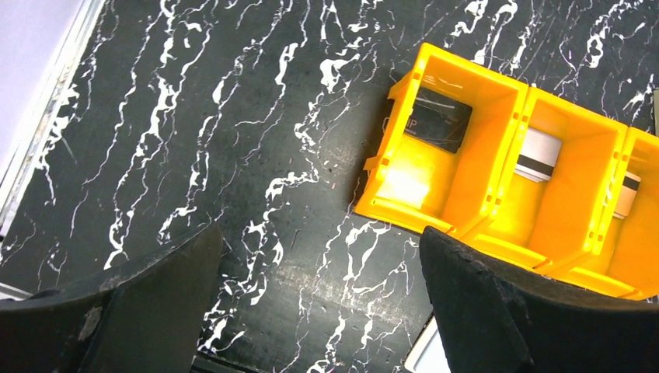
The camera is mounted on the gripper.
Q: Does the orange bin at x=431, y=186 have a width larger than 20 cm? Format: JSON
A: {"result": false}
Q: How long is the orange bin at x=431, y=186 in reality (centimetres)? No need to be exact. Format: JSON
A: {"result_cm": 18}
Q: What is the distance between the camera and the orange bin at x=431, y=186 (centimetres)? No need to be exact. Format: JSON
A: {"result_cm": 41}
